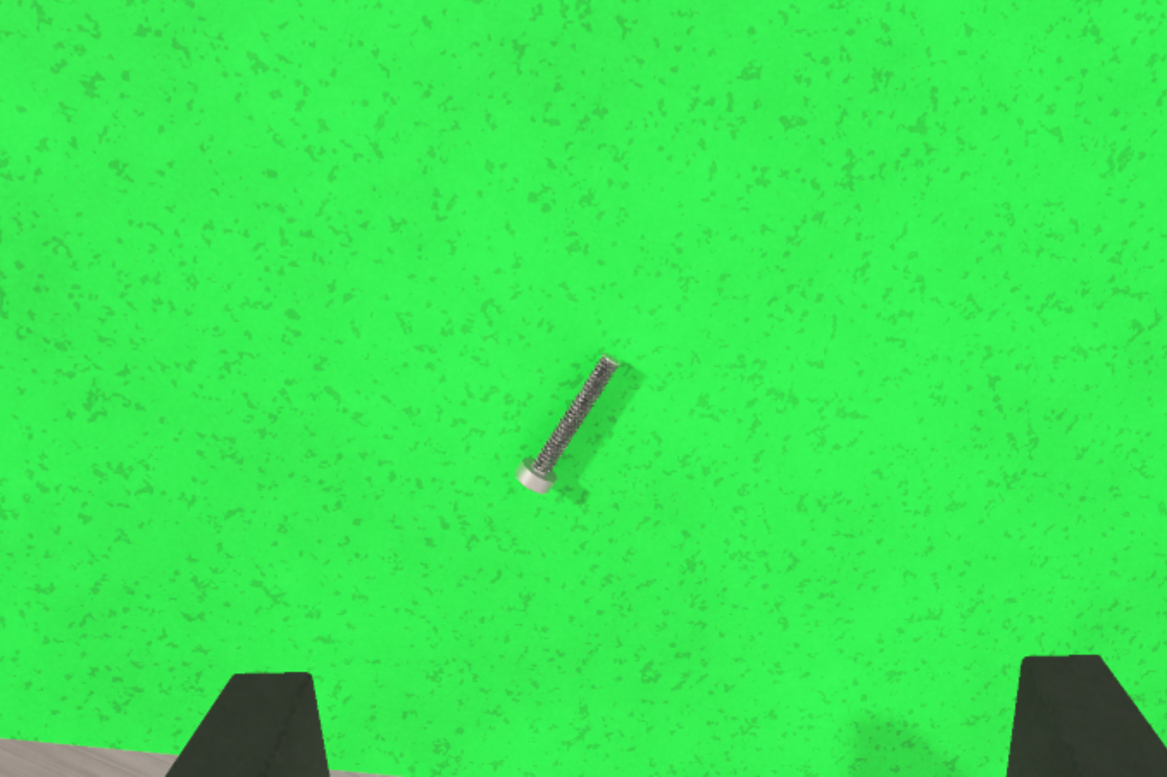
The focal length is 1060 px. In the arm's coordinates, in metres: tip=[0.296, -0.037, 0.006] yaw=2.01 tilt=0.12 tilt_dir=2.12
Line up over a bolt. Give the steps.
Bolt: at (567, 428)
Spot straight below the gripper: (607, 412)
Gap right in the image ≈ -0.008 m
Gap up in the image ≈ -0.001 m
Image right, in the arm's axes = (cos(yaw), sin(yaw)) = (cos(2.01), sin(2.01)) = (-0.425, 0.905)
Image up, in the arm's axes = (-sin(yaw), cos(yaw)) = (-0.905, -0.425)
Move = gap right · image right + gap up · image up = -0.008 · (-0.425, 0.905) + (-0.001) · (-0.905, -0.425) = (0.004, -0.007) m
New position = tip + move = (0.296, -0.037) + (0.004, -0.007) = (0.300, -0.044) m
Distance to move = √(0.004² + (-0.007)²) = 0.008 m
Lined up already (within 0.02 m)? 0.008 < 0.02, so yes
